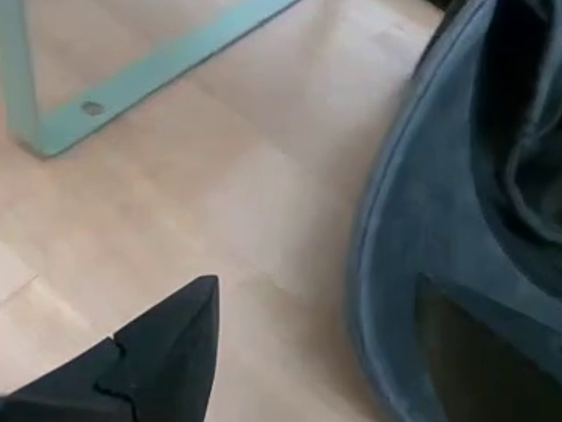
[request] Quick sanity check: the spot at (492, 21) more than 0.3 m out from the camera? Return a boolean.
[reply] False
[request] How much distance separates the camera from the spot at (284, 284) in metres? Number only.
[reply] 0.168
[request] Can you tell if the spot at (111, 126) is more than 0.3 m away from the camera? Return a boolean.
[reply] False
